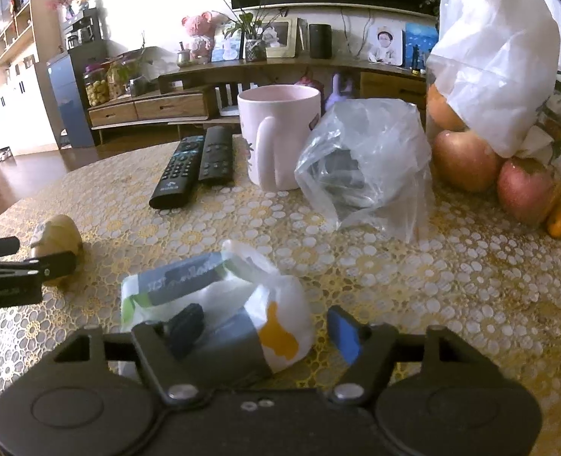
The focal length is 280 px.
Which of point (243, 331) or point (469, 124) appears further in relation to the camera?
point (469, 124)

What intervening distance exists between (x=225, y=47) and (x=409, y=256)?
1.795m

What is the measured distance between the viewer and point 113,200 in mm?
297

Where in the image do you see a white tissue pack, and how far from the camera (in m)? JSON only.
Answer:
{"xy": [232, 311], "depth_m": 0.119}

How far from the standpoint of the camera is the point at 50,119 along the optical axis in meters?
1.929

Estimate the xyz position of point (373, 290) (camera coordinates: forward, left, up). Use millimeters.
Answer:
(186, -65, -43)

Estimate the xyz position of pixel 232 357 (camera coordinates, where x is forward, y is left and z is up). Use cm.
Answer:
(10.9, 2.0, -5.4)

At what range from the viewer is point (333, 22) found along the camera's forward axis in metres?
1.293

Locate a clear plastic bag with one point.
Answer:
(368, 164)

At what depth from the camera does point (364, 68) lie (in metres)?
1.144

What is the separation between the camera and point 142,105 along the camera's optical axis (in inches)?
62.54

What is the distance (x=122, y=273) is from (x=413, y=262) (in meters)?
0.237

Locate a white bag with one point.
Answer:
(497, 58)

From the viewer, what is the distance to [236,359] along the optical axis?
0.110 m

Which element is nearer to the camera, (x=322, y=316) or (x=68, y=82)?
(x=322, y=316)

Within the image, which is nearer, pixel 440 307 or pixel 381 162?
pixel 440 307

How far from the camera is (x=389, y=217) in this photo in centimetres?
22.6

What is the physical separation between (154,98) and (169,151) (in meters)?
1.482

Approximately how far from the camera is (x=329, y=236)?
231 millimetres

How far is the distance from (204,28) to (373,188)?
1828 millimetres
